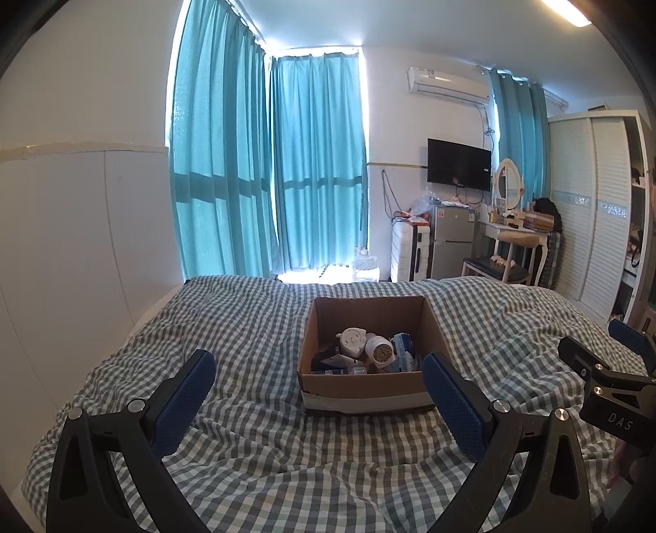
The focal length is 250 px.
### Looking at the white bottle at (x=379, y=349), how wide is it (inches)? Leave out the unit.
1.7

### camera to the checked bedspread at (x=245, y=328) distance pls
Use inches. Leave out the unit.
22.0

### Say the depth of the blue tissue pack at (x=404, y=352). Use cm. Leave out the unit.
39.2

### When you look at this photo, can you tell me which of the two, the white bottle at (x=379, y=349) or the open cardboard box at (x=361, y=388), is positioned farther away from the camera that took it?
white bottle

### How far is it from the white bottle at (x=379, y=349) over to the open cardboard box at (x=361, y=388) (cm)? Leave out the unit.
8.8

